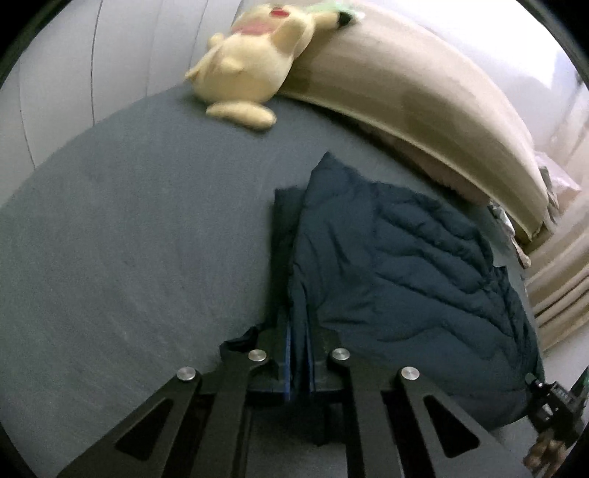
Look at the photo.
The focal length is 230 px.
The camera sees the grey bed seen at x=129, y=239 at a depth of 0.163m.
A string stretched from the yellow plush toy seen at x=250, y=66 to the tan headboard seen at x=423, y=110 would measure 0.434m.
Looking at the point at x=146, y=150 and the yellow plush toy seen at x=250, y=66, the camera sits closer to the point at x=146, y=150.
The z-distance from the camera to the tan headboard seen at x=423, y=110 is 0.429m.
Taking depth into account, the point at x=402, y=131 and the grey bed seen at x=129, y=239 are 0.619m apart.
